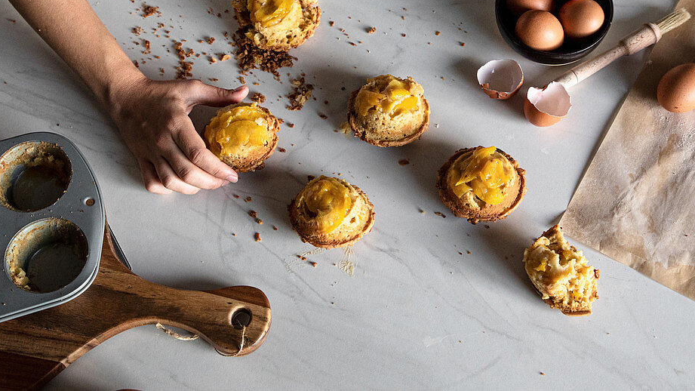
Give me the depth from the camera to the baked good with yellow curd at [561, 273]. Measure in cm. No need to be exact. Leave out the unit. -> 71
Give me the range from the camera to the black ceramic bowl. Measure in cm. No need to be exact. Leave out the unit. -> 77
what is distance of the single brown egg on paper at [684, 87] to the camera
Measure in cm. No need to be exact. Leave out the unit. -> 75
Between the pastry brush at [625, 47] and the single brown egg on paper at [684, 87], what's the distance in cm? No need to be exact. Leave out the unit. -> 7
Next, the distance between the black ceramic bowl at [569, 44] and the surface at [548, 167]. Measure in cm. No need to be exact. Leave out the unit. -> 13
